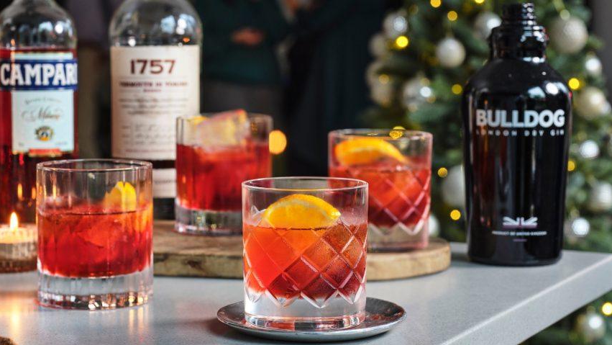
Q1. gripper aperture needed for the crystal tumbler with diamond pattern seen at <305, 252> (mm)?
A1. approximately 80 millimeters

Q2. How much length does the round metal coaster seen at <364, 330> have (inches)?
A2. approximately 4.9 inches

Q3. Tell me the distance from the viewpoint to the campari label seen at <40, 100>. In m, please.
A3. approximately 1.329 meters

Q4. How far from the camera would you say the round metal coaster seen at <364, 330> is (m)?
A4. approximately 1.061 meters

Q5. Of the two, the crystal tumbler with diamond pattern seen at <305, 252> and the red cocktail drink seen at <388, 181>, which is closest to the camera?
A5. the crystal tumbler with diamond pattern

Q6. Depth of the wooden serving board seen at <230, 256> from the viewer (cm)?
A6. approximately 127.4 centimeters

